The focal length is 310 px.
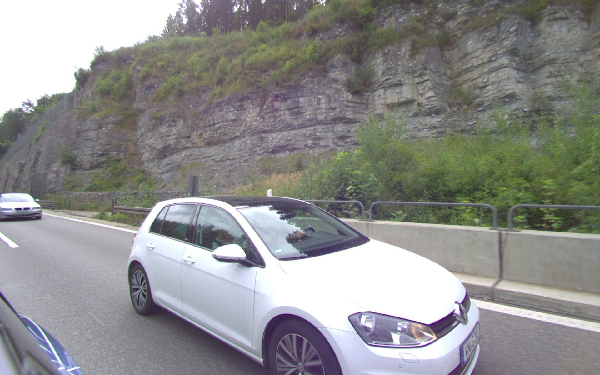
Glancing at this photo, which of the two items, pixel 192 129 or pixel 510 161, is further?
pixel 192 129

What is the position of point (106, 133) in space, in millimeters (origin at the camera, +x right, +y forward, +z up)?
(-24358, 40122, 6647)

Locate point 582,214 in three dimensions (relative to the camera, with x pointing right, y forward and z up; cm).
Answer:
(706, 767, -68)

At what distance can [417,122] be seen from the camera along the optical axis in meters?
27.2

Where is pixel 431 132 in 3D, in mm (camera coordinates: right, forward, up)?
(5145, 11782, 1989)

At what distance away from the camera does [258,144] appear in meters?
29.5

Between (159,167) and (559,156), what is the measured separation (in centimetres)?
3583

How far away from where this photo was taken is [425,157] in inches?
406

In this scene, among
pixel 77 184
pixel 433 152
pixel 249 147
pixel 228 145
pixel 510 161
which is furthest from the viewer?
pixel 77 184

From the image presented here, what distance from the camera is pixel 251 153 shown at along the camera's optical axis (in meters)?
29.7

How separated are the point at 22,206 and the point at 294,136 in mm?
19910

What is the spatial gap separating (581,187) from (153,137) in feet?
128

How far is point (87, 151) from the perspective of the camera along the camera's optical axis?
3953 centimetres

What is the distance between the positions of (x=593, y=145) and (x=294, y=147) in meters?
20.6

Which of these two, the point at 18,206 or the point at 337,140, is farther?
the point at 337,140

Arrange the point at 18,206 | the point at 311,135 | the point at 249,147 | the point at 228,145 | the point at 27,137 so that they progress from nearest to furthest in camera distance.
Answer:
the point at 18,206 → the point at 311,135 → the point at 249,147 → the point at 228,145 → the point at 27,137

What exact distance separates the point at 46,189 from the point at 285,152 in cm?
2447

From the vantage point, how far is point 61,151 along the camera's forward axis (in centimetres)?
3999

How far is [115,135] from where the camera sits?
132 feet

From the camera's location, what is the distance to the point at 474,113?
87.0 feet

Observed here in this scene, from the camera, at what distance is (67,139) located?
40458 mm

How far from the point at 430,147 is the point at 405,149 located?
3.30 ft

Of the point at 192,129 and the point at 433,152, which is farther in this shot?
the point at 192,129
